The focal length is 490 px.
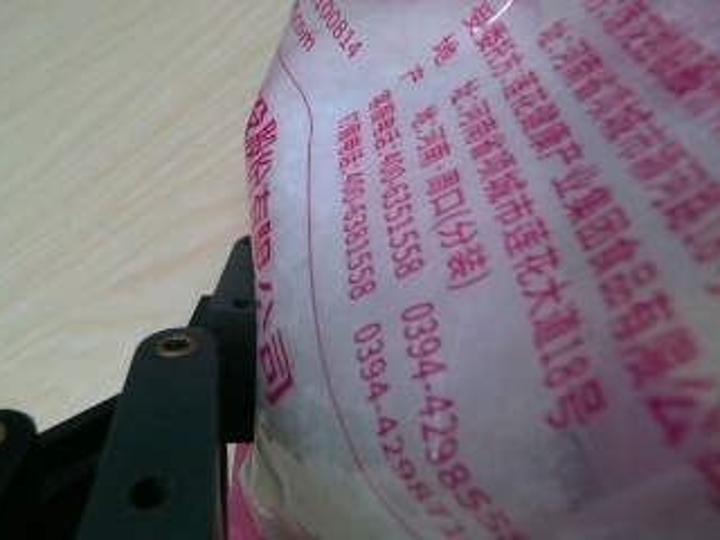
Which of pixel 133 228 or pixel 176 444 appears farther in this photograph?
pixel 133 228

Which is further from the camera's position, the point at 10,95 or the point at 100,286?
the point at 10,95

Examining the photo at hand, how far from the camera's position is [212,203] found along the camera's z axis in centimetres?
18.5

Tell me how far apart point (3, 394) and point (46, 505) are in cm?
13.0

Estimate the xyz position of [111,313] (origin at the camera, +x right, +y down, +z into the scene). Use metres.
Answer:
(-0.088, 0.016, 0.166)

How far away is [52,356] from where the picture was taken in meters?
0.16

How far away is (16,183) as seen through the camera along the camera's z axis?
211mm

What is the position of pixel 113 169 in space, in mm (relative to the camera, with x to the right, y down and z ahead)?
(-107, -43, 204)

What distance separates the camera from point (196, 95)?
22.0 centimetres

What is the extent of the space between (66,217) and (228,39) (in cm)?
11.8

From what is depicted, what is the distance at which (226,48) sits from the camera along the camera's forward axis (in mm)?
236

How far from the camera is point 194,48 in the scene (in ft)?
0.79

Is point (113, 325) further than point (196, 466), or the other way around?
point (113, 325)

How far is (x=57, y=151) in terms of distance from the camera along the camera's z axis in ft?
0.71

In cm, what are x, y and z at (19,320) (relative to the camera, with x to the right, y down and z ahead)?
(-12.7, 1.9, 17.1)

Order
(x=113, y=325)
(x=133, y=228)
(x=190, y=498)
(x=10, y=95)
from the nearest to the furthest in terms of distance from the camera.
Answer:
(x=190, y=498) → (x=113, y=325) → (x=133, y=228) → (x=10, y=95)

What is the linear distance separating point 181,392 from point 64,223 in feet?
0.55

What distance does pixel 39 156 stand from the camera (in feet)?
0.71

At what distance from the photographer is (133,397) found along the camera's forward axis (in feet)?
0.20

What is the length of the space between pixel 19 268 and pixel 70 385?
6.3 centimetres

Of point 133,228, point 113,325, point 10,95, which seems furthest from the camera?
point 10,95

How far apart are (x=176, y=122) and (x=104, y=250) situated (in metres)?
0.07

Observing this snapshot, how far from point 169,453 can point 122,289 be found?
136 mm
